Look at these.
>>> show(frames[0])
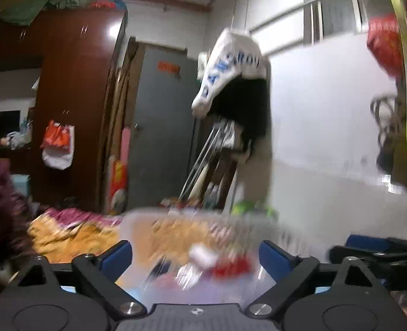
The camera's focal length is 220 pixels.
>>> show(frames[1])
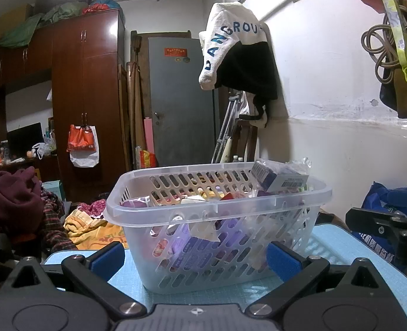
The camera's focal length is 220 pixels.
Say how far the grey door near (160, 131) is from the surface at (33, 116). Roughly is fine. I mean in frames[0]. Roughly 1.5 m in a straight line.
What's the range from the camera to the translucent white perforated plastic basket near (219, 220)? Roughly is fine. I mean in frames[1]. Close to 0.2 m.
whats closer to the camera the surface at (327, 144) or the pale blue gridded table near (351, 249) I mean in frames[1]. The pale blue gridded table near (351, 249) is closer to the camera.
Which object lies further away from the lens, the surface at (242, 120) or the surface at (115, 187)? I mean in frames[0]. I think the surface at (115, 187).
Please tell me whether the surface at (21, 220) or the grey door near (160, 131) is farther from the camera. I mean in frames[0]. It would be the grey door near (160, 131).
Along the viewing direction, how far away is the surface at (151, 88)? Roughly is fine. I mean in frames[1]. Roughly 2.4 m.
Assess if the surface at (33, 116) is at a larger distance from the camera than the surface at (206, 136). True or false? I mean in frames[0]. false
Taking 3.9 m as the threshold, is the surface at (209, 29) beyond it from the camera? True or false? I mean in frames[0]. false
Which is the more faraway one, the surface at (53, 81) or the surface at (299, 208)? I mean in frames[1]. My answer is the surface at (53, 81).
